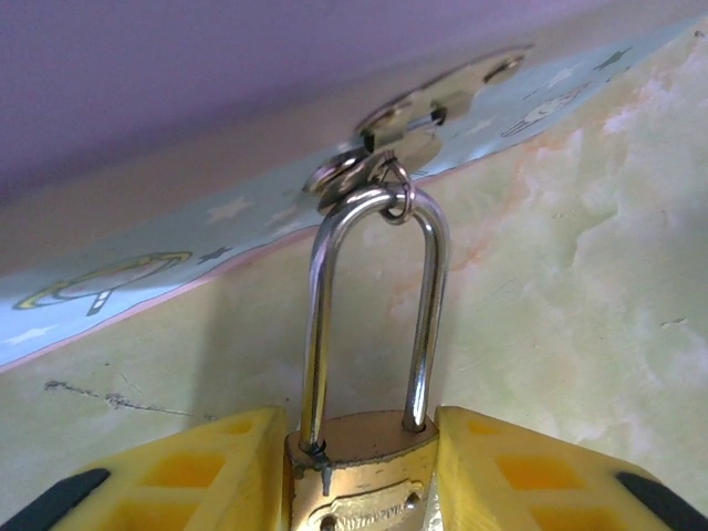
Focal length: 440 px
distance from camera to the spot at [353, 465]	7.5 centimetres.
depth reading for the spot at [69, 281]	5.3 centimetres.
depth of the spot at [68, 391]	8.6 centimetres.
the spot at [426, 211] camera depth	6.9 centimetres.
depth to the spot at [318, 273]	6.6 centimetres.
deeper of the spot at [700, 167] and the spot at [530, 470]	The spot at [700, 167].
